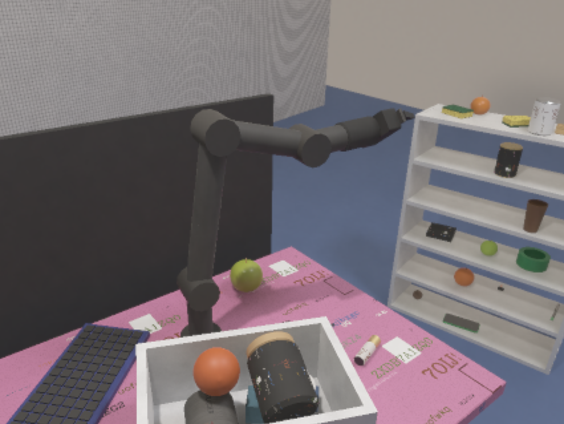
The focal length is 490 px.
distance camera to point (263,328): 771 mm
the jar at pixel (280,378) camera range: 654 mm
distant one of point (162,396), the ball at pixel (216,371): point (162,396)
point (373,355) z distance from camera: 897 mm
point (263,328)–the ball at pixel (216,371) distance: 123 mm
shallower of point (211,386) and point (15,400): point (211,386)
